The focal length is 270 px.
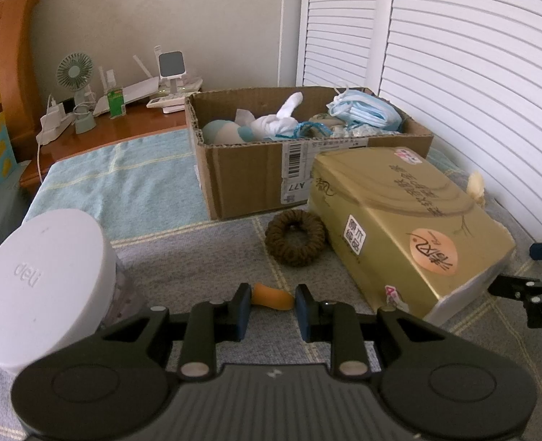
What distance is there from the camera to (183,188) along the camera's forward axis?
0.25m

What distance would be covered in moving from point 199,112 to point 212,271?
0.602 feet

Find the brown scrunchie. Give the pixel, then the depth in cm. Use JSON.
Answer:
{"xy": [296, 238], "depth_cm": 19.6}

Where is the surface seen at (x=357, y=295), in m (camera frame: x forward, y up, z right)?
(0.166, -0.049, 0.057)

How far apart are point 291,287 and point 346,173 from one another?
0.08 m

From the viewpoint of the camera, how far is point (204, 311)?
0.299 feet

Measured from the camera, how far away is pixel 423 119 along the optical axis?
377 mm

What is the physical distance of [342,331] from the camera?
0.257 feet

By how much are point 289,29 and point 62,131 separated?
772 mm

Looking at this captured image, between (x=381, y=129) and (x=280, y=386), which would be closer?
(x=280, y=386)

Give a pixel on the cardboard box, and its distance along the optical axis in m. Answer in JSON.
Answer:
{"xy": [248, 179], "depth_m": 0.196}

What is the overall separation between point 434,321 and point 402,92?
16.96 inches

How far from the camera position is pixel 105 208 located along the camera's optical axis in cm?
22.9

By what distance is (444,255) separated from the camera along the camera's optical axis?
11.6 centimetres

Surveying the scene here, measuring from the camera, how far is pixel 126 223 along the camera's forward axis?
21.6 cm

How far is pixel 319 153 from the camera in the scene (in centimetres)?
18.9

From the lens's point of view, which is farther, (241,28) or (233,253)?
(241,28)

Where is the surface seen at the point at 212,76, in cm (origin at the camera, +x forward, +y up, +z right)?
(79.6, 48.3, -19.9)

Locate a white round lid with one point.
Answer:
(46, 284)

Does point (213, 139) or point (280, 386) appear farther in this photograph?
point (213, 139)

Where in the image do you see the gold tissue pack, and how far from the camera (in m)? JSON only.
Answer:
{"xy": [407, 222], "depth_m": 0.132}
